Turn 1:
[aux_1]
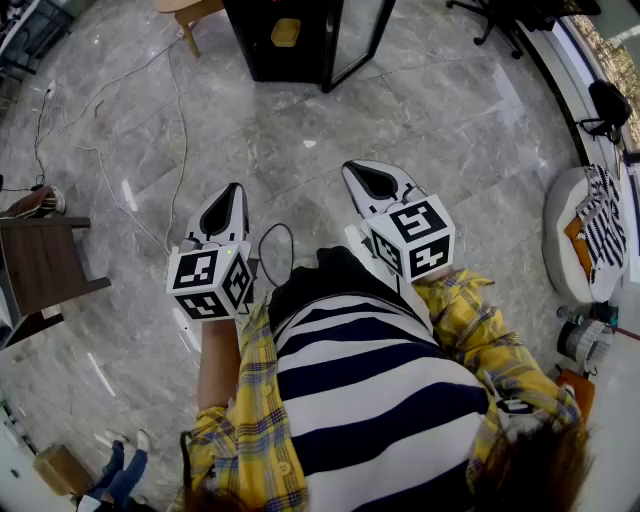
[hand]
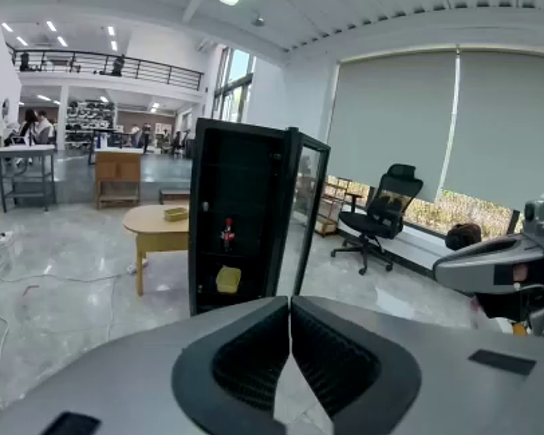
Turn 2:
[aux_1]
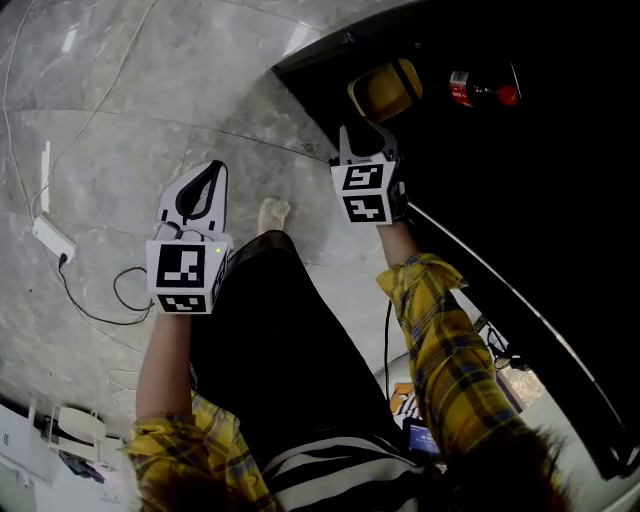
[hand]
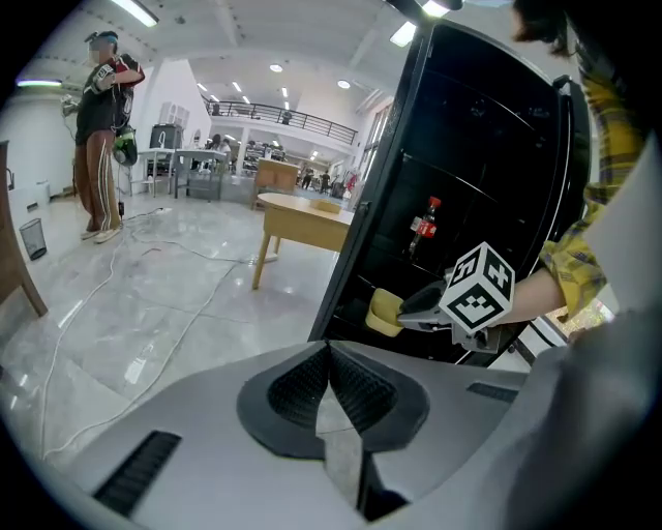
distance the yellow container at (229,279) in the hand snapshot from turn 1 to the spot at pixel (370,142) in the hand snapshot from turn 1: 2.28 metres
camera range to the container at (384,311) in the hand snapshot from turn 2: 0.43 metres
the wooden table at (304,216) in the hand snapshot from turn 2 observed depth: 0.59 metres
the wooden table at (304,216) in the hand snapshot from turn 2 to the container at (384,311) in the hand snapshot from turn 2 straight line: 0.44 metres
